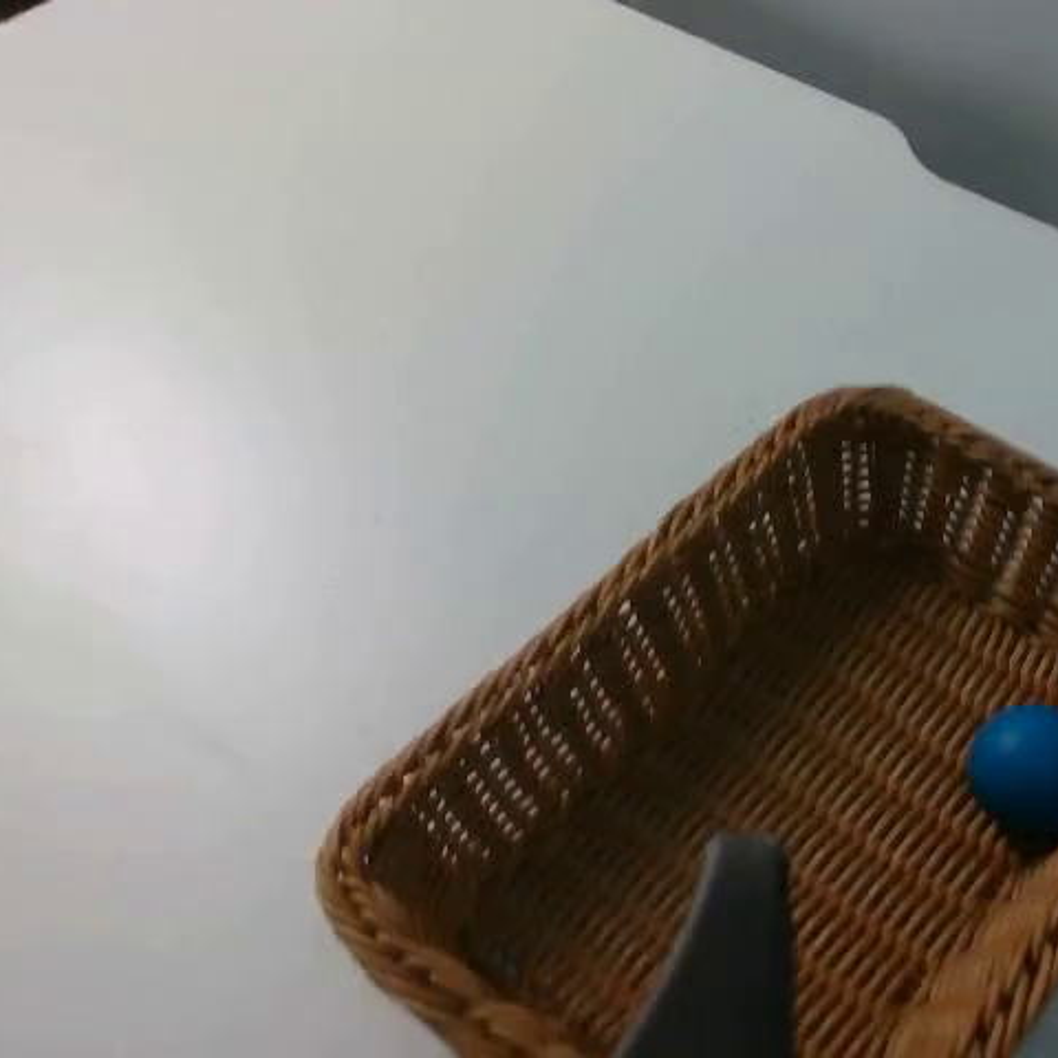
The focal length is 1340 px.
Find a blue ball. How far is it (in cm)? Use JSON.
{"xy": [1032, 765], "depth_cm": 44.7}
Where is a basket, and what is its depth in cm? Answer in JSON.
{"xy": [783, 671], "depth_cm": 51.5}
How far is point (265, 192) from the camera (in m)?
0.714
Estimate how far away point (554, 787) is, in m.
0.473
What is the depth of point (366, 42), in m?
0.811
